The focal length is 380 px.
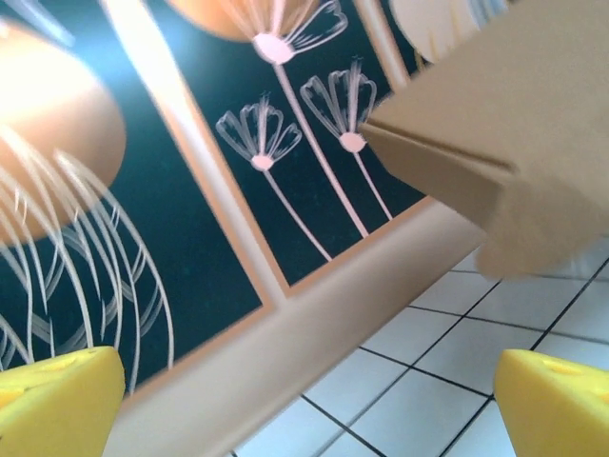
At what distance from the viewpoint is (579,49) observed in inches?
7.48

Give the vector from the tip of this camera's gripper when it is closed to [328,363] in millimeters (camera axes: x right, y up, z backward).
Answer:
(34, -143, -410)

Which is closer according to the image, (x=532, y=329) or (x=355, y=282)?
(x=532, y=329)

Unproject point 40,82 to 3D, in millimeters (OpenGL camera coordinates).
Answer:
(-275, 155, -390)

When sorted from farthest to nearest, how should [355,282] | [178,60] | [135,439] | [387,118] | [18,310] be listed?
[355,282] > [178,60] > [135,439] > [18,310] > [387,118]

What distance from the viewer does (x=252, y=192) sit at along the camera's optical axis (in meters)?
0.49

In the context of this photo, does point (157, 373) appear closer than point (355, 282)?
Yes

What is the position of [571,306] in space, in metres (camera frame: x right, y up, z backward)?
(0.281, -0.079, -0.389)

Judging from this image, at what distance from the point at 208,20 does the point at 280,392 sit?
0.48 metres

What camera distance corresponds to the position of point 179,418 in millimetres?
432

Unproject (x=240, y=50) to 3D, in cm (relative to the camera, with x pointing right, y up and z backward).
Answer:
(-8.2, 23.6, -49.1)

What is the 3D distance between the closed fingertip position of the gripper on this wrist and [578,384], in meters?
0.06

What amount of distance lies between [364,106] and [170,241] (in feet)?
1.15

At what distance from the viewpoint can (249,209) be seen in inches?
19.15

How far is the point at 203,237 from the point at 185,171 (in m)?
0.08

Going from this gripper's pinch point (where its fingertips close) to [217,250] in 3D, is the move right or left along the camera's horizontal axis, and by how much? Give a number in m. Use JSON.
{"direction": "left", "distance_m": 0.107}

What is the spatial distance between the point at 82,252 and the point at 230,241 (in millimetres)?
163

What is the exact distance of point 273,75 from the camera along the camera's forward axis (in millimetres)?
511

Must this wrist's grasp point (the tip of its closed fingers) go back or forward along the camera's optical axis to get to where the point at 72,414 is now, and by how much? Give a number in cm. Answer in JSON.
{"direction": "back", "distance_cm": 1.8}

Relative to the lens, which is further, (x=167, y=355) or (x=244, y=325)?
(x=244, y=325)

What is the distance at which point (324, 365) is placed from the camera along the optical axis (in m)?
0.50

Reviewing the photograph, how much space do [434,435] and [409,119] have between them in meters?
0.26

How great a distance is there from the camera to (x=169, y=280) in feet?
1.44

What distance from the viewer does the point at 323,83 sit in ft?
1.79

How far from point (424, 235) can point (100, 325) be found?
476mm

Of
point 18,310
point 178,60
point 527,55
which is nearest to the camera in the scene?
point 527,55

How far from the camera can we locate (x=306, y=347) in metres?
0.51
